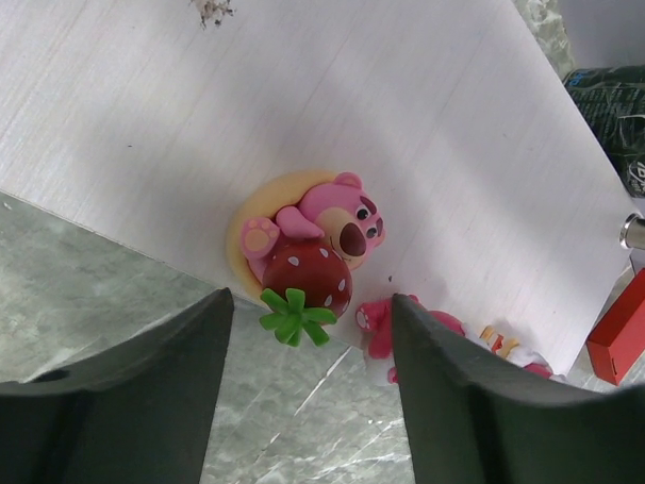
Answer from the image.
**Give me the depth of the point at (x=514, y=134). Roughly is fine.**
9 in

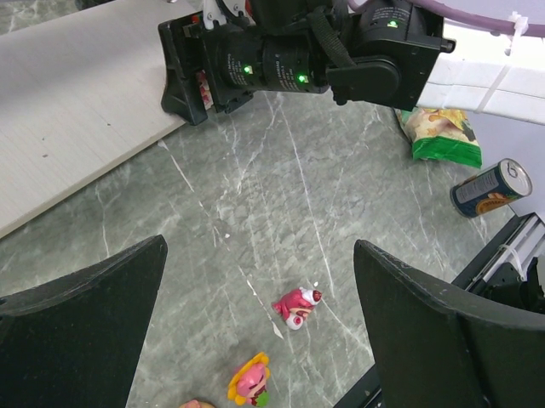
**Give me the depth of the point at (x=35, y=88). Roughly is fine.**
15 in

